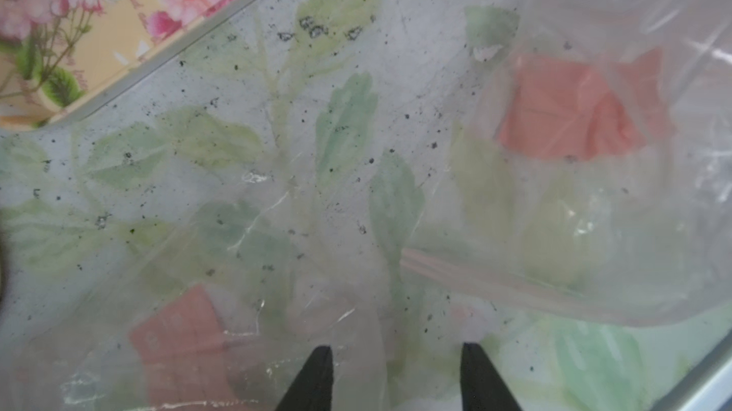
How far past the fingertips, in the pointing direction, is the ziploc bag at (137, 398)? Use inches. In the gripper's forward direction, the gap from the tips to the ziploc bag at (137, 398) measures 0.9in.
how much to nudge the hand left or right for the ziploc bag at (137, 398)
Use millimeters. Laterally, the ziploc bag at (137, 398) lies away from the gripper tips by 105mm to the left.
